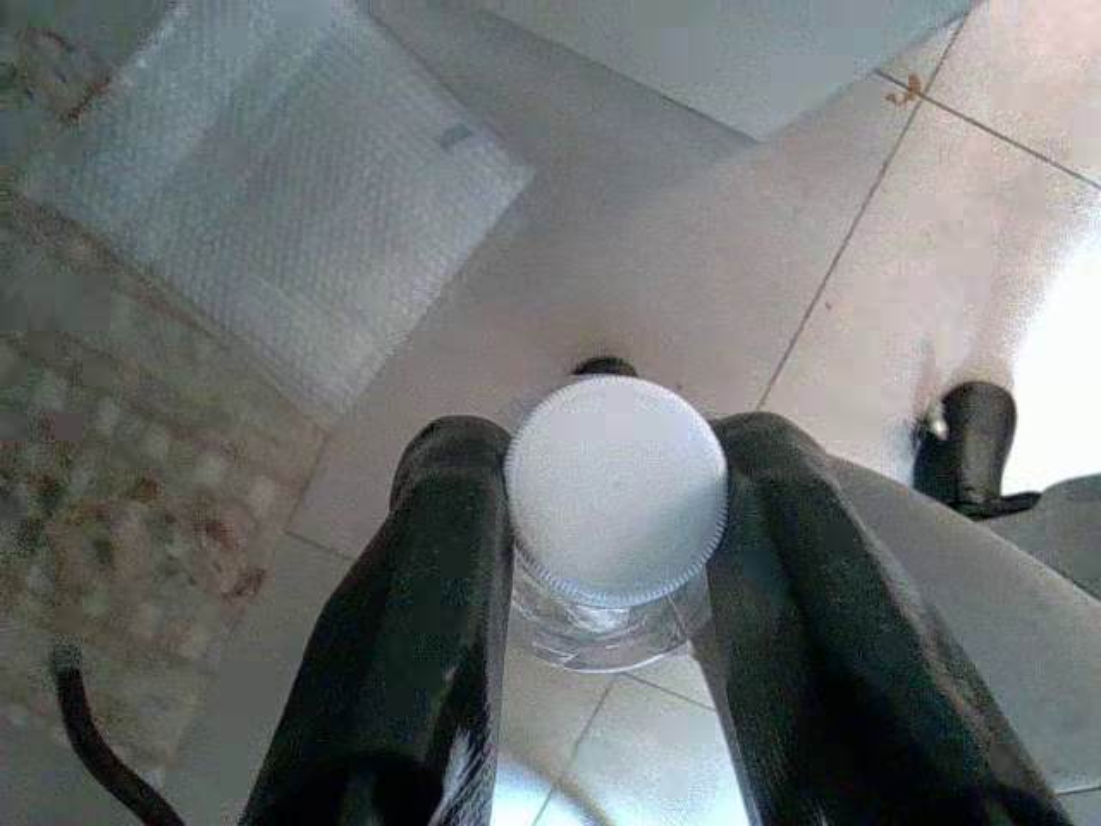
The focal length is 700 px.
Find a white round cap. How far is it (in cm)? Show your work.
Pixel: (616, 465)
Endpoints: (616, 377), (616, 606)
Apparent size = 606 - 377 = 229 px
Real size: about 2.8 cm
Distance = focal length * real size / apparent size = 700 * 2.8 / 229 = 8.6 cm
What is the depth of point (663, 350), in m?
0.62
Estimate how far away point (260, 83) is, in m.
0.55
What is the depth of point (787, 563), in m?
0.07
